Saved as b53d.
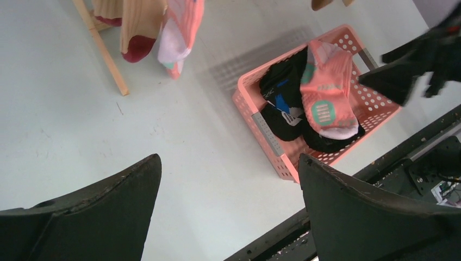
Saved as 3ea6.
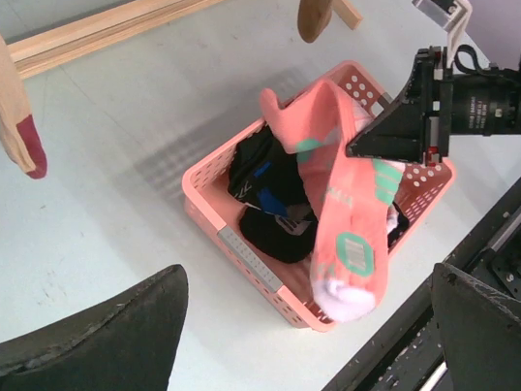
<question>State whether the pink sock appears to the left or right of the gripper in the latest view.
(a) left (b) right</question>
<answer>b</answer>
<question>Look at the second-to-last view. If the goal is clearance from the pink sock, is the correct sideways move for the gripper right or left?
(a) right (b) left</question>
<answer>b</answer>
